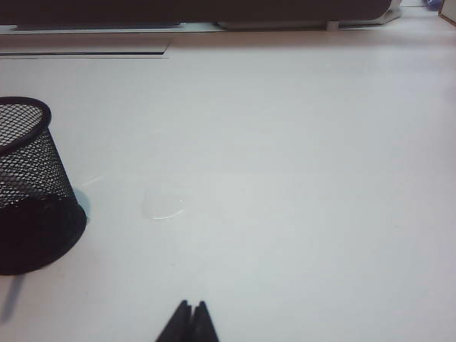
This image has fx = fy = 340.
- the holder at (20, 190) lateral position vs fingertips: left by 13.1 centimeters
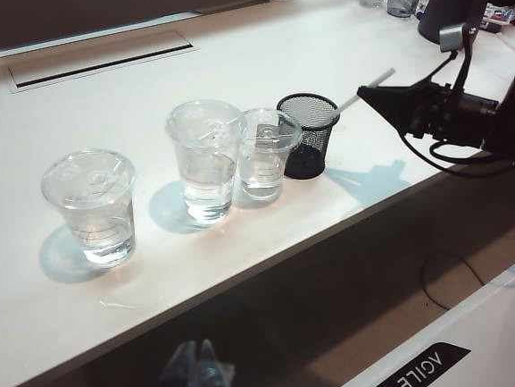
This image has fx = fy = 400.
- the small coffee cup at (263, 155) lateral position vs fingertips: right by 3.9 centimeters
